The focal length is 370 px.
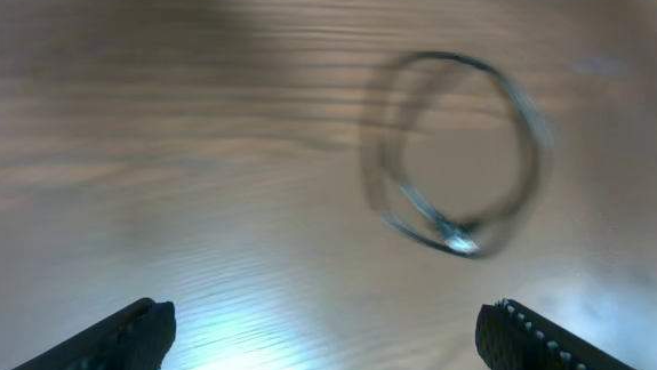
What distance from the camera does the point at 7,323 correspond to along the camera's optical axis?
20.0cm

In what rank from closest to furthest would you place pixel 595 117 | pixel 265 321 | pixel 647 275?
pixel 265 321 → pixel 595 117 → pixel 647 275

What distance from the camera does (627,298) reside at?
1.340 ft

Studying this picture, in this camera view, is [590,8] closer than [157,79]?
No

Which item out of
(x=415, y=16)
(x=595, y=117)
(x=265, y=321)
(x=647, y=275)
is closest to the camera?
(x=265, y=321)

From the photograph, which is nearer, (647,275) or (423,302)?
(423,302)

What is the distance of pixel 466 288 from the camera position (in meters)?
0.321

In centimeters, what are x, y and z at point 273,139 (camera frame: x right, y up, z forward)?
(-3.8, 3.1, 25.9)

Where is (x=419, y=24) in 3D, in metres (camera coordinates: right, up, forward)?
(0.076, 0.134, 0.310)

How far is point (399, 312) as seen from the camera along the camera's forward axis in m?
0.295

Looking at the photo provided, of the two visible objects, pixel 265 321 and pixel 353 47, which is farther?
pixel 353 47

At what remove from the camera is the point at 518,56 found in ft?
1.157

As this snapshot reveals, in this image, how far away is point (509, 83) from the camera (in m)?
0.347

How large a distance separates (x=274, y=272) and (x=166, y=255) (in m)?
0.071

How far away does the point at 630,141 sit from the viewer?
0.417 meters

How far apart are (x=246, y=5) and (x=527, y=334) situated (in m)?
0.255

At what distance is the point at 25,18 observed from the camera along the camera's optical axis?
207mm

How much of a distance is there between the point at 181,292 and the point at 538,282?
0.322 m

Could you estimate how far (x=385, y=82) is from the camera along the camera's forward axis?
0.970 ft

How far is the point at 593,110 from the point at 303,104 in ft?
1.071

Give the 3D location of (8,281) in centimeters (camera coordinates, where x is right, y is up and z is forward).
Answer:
(-17.5, -5.3, 20.0)

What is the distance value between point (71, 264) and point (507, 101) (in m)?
0.365

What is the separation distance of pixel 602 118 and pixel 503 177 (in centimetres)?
16.2
